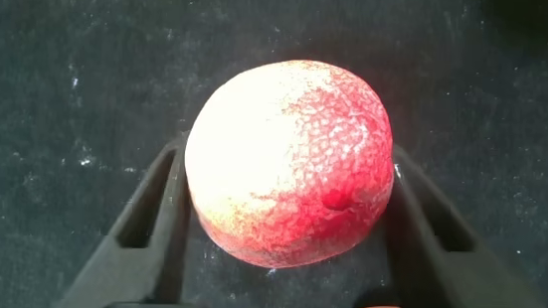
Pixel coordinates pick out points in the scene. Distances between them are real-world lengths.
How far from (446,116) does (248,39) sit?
90mm

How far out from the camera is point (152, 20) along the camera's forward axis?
13.8cm

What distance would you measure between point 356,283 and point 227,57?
4.57 inches

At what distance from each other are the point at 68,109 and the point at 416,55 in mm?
154

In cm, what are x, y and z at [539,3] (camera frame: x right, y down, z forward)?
(10.5, -6.0, 13.5)

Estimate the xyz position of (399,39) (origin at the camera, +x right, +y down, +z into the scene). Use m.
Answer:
(0.051, -0.047, 0.137)

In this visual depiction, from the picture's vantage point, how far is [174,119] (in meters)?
0.141

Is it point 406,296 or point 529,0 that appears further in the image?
point 529,0

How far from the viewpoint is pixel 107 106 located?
0.464 ft

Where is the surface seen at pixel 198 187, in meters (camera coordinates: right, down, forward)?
(-0.022, 0.010, 0.092)

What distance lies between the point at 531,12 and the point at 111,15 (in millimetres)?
173

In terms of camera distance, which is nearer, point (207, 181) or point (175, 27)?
point (207, 181)

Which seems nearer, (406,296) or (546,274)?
(406,296)

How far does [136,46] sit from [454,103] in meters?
0.138

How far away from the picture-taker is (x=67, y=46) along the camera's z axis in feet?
0.458

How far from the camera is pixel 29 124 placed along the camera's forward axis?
5.61 inches

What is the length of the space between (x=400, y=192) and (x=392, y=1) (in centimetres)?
8.2

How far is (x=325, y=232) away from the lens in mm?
86

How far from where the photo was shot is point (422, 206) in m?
0.099

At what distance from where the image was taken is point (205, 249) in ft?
0.478

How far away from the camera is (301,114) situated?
0.086 meters
